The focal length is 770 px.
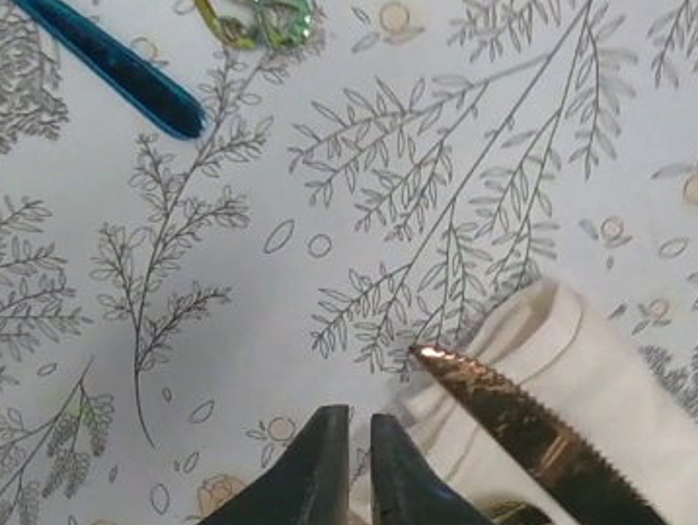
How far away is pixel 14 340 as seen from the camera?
0.21 meters

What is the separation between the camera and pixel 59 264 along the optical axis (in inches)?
8.22

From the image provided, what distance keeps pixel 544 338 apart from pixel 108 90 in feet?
0.42

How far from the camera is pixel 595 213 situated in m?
0.21

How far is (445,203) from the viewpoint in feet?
0.69

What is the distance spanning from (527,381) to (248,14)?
0.12 m

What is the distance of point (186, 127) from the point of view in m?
0.20

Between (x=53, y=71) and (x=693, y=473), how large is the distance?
0.20 m

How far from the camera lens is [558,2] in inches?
8.01

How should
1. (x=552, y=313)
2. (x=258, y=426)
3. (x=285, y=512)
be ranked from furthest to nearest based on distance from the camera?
(x=258, y=426), (x=552, y=313), (x=285, y=512)

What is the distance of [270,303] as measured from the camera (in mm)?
214

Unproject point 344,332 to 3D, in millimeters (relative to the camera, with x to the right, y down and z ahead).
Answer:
(-1, 20, 217)

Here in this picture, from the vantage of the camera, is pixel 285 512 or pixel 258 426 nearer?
pixel 285 512

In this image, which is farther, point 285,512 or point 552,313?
point 552,313

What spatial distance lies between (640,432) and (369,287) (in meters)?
0.09

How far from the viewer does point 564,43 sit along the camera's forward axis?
20.5 cm

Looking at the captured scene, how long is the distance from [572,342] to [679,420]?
0.142 ft

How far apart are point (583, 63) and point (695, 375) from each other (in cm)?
9.8

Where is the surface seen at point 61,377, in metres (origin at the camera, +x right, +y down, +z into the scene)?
(-0.081, 0.033, 0.215)

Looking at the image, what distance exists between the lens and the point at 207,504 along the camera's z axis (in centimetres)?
22.5

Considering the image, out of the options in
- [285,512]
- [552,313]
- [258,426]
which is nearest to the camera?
[285,512]

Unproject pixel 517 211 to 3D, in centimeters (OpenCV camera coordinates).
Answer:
(4.7, -1.4, 21.3)

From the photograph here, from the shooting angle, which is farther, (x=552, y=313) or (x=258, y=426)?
(x=258, y=426)
